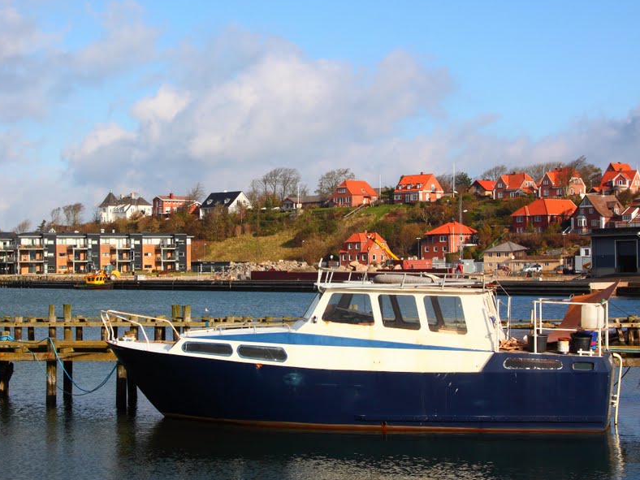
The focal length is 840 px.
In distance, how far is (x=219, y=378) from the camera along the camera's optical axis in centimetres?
1969

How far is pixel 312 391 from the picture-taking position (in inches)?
758

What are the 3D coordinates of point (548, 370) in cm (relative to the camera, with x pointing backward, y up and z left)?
(-1877, -289, -504)

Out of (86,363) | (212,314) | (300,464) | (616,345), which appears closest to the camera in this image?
(300,464)

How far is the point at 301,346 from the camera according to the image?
19.1 m

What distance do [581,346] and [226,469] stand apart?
27.4ft

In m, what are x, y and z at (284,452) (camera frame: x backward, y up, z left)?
(-18.98, -4.78, 0.79)

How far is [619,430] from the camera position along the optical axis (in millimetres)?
21214

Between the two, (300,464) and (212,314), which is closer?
(300,464)

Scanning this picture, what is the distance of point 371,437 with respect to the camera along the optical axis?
1947 cm

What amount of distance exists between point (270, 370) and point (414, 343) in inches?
131

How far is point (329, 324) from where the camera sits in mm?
19327

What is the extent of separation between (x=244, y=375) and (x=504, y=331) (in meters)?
7.75

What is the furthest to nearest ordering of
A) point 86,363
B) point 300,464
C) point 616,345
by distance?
1. point 86,363
2. point 616,345
3. point 300,464

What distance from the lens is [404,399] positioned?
19.0 meters

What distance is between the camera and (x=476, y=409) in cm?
1896

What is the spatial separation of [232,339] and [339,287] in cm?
282

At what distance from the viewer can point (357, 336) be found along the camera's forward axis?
19.1 m

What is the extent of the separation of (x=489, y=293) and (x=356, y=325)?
10.8 feet

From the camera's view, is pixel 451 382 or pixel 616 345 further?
pixel 616 345

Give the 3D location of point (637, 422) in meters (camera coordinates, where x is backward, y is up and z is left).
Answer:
(-22.17, -4.75, -8.26)

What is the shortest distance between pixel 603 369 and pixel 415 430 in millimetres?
4366
